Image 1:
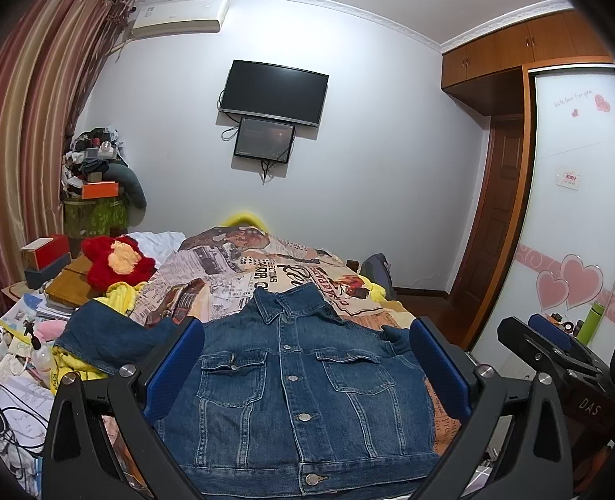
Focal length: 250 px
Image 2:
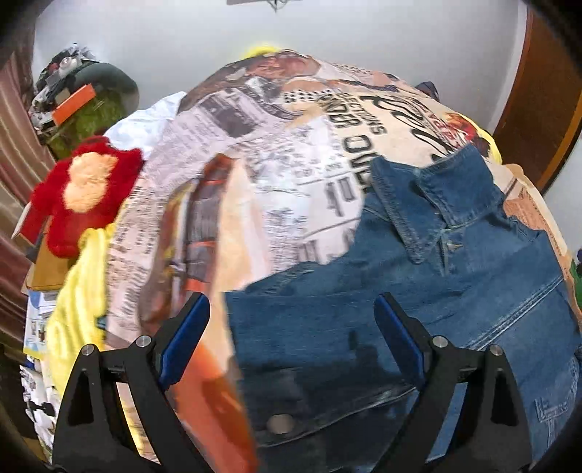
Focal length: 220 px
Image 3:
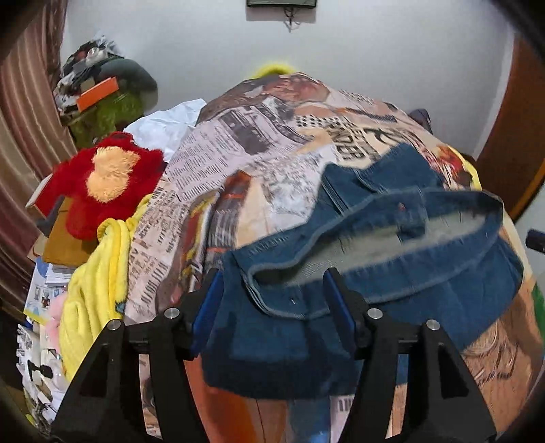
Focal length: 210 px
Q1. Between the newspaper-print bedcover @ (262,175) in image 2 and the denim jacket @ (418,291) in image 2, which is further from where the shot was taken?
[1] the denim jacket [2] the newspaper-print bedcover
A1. 2

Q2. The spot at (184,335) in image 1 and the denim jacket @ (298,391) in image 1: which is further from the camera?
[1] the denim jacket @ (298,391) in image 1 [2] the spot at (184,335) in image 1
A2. 1

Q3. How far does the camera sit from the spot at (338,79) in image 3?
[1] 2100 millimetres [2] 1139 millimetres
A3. 2

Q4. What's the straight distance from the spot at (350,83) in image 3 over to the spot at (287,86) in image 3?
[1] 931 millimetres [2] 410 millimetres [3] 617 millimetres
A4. 1

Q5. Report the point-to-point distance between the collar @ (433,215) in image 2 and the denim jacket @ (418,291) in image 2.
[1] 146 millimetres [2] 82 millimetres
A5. 2

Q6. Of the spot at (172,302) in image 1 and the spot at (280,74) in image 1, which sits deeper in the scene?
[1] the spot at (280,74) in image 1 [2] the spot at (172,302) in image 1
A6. 1

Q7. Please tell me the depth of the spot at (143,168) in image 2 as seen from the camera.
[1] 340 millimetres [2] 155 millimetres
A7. 1

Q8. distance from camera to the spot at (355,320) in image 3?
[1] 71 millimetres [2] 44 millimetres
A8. 1

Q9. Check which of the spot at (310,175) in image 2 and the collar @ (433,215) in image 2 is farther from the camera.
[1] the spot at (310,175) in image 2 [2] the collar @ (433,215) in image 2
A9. 1

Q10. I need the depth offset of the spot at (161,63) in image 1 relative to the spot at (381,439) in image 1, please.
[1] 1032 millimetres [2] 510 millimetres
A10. 1

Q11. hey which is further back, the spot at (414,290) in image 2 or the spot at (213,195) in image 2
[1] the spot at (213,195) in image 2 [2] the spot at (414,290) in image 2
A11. 1

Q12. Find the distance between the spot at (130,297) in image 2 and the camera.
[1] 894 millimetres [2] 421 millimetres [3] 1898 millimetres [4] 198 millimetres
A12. 4

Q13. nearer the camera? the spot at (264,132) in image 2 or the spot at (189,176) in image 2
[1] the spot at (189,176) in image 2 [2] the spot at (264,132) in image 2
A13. 1

